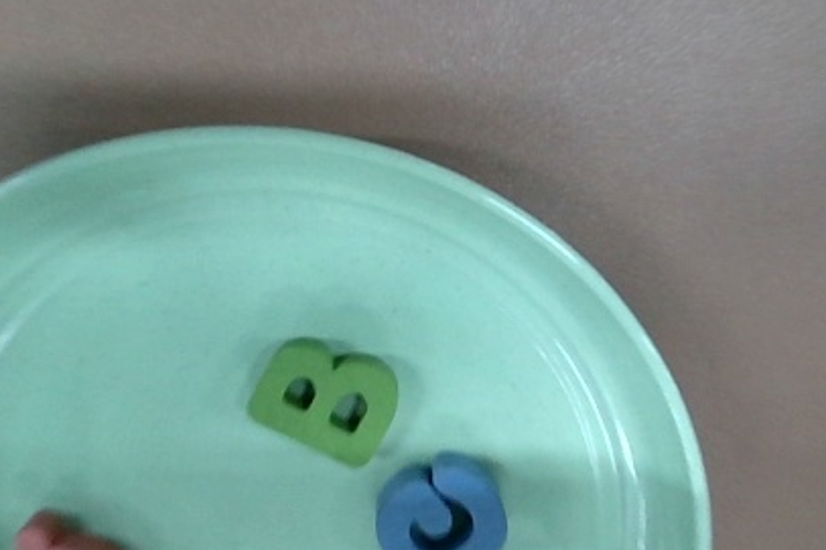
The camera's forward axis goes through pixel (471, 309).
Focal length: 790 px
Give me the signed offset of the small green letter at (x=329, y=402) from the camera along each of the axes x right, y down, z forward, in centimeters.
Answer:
(-3.2, 2.1, 17.7)
